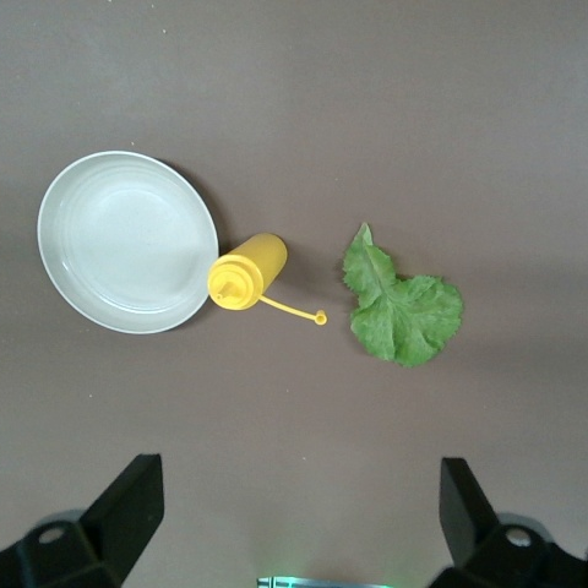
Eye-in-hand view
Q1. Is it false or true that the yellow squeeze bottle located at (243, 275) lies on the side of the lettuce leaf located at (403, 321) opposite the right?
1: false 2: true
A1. 2: true

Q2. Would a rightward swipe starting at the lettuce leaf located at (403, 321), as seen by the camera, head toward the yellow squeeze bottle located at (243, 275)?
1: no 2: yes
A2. 1: no

